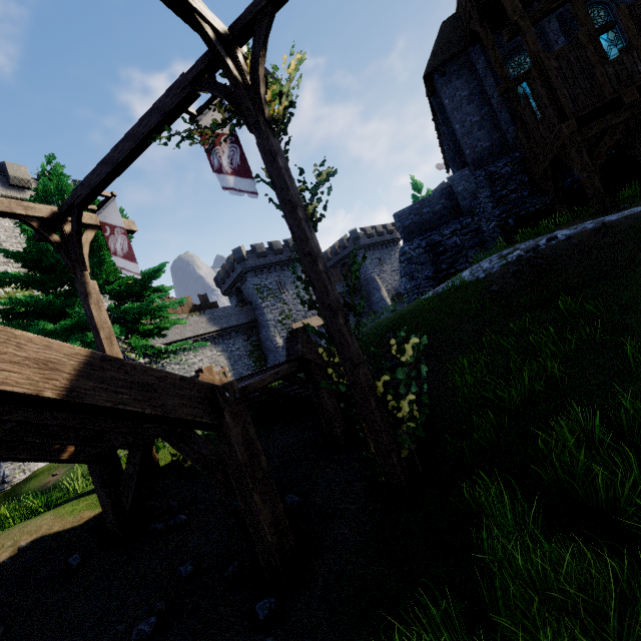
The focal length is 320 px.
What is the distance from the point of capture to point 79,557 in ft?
16.7

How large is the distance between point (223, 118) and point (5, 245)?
2737 centimetres

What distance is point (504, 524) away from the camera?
11.2 ft

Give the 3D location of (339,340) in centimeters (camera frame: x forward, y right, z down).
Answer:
(485, 28, 30)

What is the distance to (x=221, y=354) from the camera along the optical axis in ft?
122

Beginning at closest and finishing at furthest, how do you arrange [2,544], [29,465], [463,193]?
[2,544] → [463,193] → [29,465]

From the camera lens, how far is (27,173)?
25.0 metres

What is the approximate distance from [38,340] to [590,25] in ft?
63.9

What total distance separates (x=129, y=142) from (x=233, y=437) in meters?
6.09

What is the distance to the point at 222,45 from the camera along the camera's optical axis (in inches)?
197

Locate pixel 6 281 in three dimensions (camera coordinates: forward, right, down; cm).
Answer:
(973, -954, -117)

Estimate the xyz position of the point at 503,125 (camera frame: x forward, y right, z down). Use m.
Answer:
(16.06, 9.16, -9.76)

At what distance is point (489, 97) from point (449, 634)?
20.8 m

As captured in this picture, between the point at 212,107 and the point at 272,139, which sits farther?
the point at 212,107

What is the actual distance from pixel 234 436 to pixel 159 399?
106 cm

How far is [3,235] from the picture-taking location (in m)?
23.1

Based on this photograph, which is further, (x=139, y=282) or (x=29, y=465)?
(x=29, y=465)

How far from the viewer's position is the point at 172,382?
3688 mm

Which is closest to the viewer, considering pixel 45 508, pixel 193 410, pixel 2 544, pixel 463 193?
pixel 193 410

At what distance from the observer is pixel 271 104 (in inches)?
207

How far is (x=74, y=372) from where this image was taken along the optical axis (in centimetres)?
290

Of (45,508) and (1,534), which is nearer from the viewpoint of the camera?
(1,534)

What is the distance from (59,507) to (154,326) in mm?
6264
